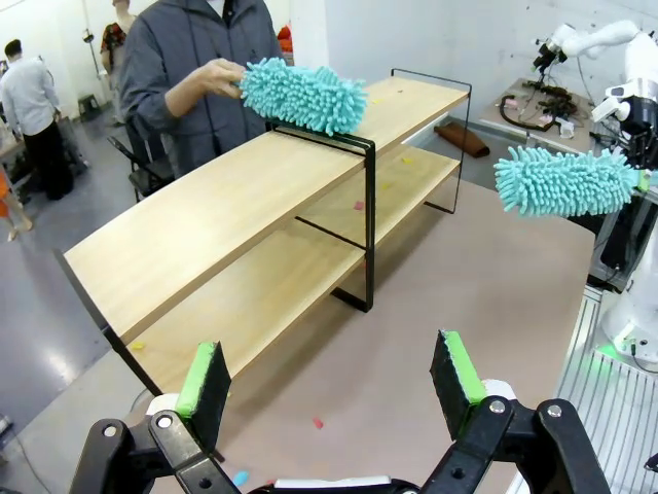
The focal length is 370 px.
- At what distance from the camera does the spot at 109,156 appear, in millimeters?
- 3430 mm
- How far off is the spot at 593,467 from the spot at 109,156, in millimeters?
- 4278 mm
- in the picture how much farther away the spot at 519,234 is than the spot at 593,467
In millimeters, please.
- 823 mm
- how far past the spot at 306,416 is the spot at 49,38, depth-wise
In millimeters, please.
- 2083 mm
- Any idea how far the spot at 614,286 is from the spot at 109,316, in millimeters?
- 2317 mm
